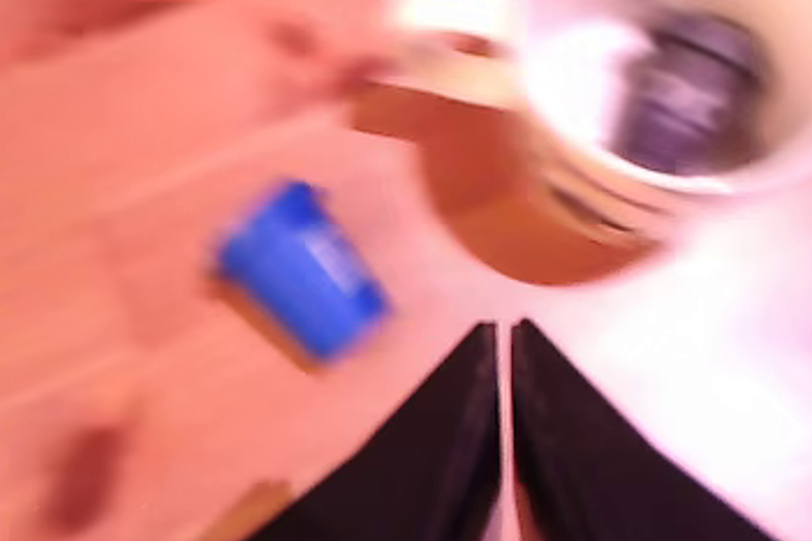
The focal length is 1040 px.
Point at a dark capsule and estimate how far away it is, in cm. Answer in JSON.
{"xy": [692, 91], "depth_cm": 27.5}
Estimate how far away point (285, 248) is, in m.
0.266
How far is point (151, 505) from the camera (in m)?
0.272
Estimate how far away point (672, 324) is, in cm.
29.0
